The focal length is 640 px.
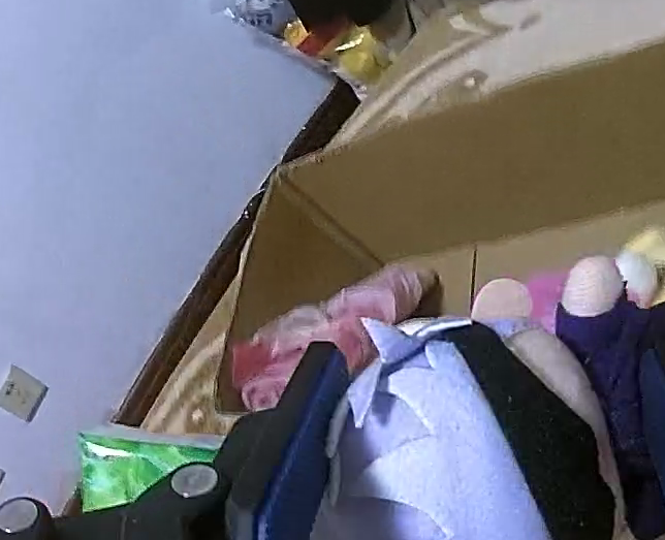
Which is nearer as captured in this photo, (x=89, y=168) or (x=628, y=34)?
(x=628, y=34)

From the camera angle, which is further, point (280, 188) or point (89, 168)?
point (89, 168)

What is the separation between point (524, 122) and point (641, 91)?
0.058 meters

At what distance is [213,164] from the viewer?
1.307 metres

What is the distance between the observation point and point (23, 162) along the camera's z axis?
1.072 meters

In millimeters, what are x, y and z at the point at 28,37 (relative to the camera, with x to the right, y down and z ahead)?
(-581, -390, 1021)

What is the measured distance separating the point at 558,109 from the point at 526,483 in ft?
0.702

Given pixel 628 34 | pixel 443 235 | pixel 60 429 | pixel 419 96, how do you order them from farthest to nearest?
pixel 60 429, pixel 419 96, pixel 628 34, pixel 443 235

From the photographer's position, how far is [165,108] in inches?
47.71

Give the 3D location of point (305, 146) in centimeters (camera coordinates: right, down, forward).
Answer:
(-6.5, -27.4, 141.4)

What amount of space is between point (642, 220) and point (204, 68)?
1.087 meters

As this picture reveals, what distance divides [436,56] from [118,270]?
86.8cm

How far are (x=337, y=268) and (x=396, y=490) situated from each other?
0.279 metres

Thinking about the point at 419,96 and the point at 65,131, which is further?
the point at 65,131

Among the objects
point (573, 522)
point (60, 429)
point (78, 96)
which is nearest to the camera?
point (573, 522)

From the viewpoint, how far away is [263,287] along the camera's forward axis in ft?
1.082

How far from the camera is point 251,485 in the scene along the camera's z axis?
8.6cm

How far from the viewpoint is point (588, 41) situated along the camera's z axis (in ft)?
1.457

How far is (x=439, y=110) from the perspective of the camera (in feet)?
0.950

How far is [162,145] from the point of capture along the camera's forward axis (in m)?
1.227

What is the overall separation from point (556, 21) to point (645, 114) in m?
0.272

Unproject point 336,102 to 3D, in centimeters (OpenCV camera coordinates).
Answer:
(0.2, -38.0, 143.2)

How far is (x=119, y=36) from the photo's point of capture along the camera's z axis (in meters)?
1.119
